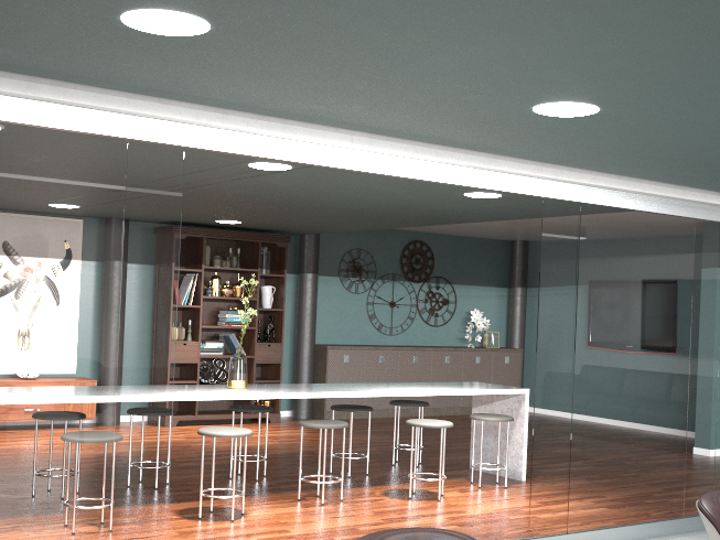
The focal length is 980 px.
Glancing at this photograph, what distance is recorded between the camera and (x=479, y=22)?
2625 mm

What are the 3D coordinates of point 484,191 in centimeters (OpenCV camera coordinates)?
(79, -50, 622)

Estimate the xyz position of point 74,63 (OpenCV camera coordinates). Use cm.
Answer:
(-95, -69, 330)

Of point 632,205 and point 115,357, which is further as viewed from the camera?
point 632,205

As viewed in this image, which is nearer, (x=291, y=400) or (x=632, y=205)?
(x=632, y=205)

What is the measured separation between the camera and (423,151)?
456 cm

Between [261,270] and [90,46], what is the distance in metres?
7.30

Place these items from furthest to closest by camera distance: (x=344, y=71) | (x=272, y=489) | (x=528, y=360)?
(x=528, y=360) → (x=272, y=489) → (x=344, y=71)

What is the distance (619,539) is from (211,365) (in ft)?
19.1

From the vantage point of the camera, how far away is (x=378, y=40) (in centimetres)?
284

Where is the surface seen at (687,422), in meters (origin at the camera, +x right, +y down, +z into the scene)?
(1.95, 0.91, 5.78)

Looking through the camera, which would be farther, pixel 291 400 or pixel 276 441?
pixel 291 400

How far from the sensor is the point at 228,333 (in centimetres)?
1018

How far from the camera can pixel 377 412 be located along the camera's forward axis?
11160 millimetres

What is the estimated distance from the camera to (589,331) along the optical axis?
531 cm

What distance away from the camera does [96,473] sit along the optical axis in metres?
3.76

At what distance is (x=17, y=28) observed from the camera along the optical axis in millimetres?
2899

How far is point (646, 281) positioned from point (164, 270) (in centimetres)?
292

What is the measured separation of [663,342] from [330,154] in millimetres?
2480

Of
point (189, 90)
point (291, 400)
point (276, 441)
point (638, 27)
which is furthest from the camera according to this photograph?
point (291, 400)

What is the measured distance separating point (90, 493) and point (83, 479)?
6 cm

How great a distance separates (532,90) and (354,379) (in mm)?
7851

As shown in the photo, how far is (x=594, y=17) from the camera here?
2.53 metres
